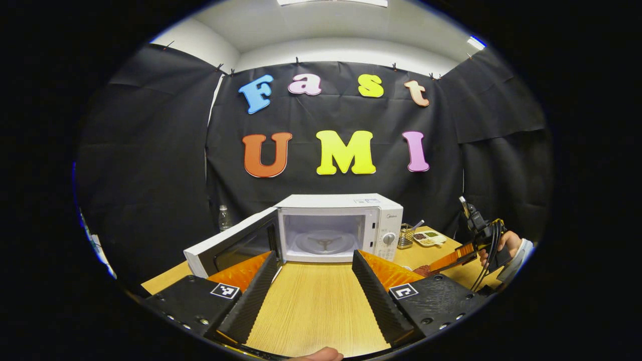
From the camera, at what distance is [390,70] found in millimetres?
840

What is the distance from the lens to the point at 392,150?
846 millimetres

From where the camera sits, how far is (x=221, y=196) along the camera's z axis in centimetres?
85.0

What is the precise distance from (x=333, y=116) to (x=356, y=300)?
0.979 metres

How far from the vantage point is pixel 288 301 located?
0.263 meters

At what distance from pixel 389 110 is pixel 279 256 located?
1037 mm

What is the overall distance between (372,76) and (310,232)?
118.3 centimetres

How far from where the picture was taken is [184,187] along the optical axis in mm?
660

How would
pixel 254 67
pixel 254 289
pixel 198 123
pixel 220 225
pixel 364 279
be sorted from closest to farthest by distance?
1. pixel 254 289
2. pixel 364 279
3. pixel 220 225
4. pixel 198 123
5. pixel 254 67

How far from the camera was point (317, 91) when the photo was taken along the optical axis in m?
0.878

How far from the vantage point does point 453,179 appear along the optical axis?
0.797 metres

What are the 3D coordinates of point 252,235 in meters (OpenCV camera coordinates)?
(-0.139, 0.126, 0.298)

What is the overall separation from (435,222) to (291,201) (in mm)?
943

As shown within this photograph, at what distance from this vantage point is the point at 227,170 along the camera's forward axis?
2.751 feet

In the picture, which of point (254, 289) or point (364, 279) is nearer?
point (254, 289)

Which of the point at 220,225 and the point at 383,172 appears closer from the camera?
the point at 220,225

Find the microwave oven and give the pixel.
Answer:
(337, 226)

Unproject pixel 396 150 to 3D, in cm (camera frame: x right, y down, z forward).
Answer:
(45.8, -21.3, 84.0)
